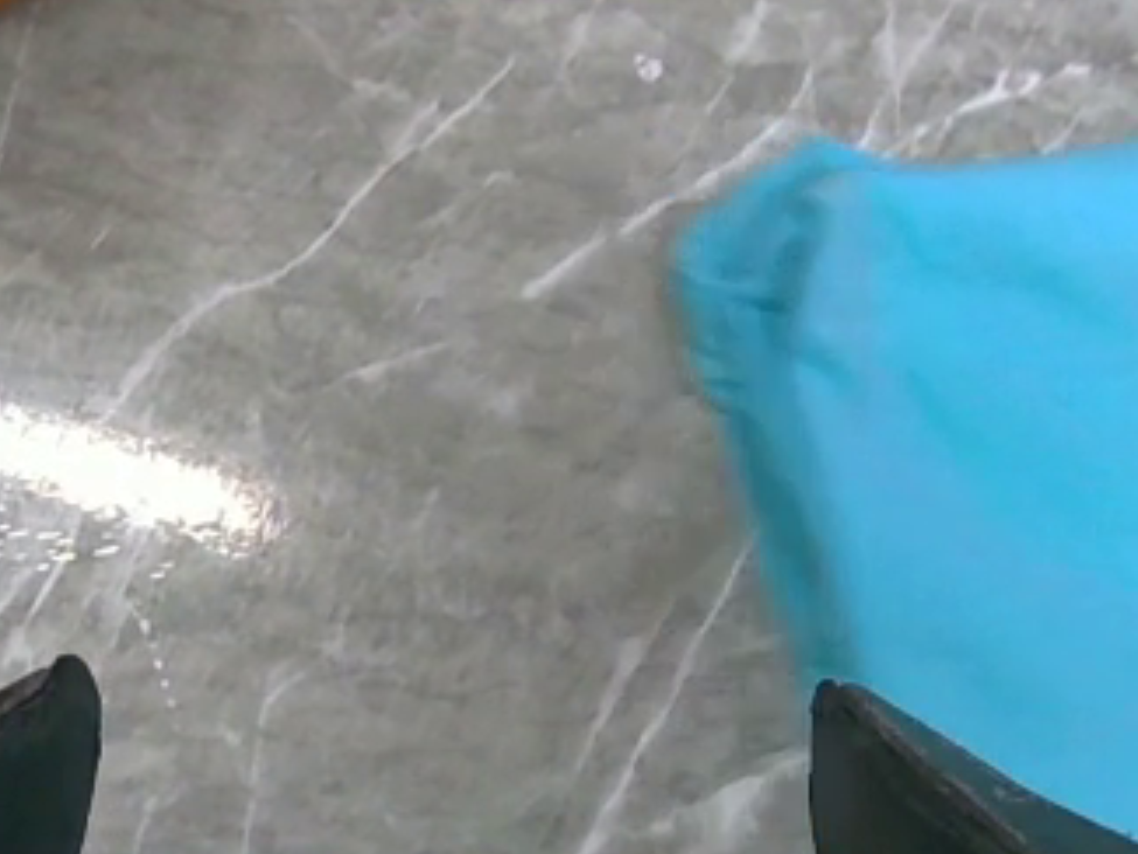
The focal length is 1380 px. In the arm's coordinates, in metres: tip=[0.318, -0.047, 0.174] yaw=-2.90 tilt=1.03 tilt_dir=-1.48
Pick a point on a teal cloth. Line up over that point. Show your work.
Teal cloth: at (1132, 446)
Where the gripper would land: (303, 712)
Offset right in the image ≈ 0.197 m
Offset up in the image ≈ 0.069 m
Image right, in the arm's axes = (cos(yaw), sin(yaw)) = (cos(-2.90), sin(-2.90)) = (-0.971, -0.239)
Image up, in the arm's axes = (-sin(yaw), cos(yaw)) = (0.239, -0.971)
Move = offset right * image right + offset up * image up = 0.197 * (-0.971, -0.239) + 0.069 * (0.239, -0.971) = (-0.175, -0.114) m
Target = tip + move = (0.318, -0.047) + (-0.175, -0.114) = (0.143, -0.161) m
Distance to move = sqrt((-0.175)^2 + (-0.114)^2) = 0.209 m
Lined up to begin with (within 0.02 m)? 0.209 >= 0.02, so no
